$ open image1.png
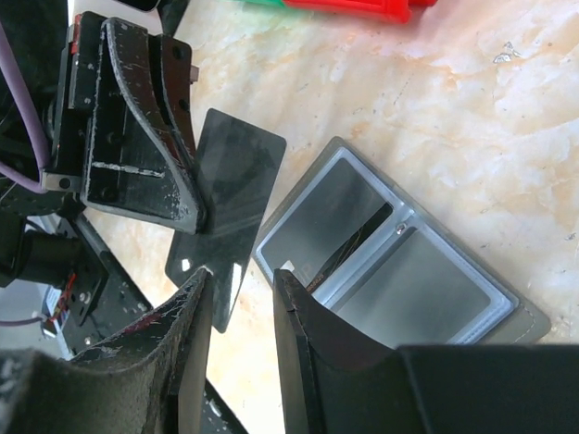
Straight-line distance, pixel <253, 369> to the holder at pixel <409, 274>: 13 cm.
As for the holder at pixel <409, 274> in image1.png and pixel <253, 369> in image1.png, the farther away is pixel <253, 369> in image1.png.
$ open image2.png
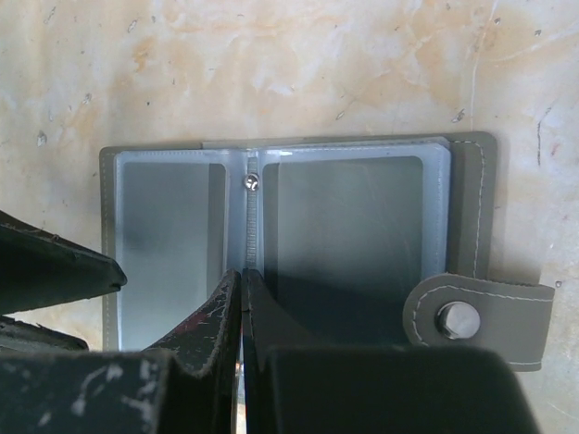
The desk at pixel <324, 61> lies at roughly 14 cm from the camera.
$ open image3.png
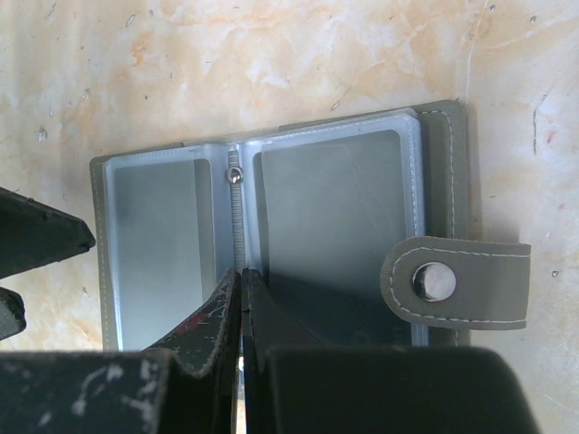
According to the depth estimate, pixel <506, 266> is 11 cm from the camera.
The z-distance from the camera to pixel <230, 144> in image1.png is 17 cm.
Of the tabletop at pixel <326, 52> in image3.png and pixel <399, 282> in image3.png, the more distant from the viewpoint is the tabletop at pixel <326, 52> in image3.png.
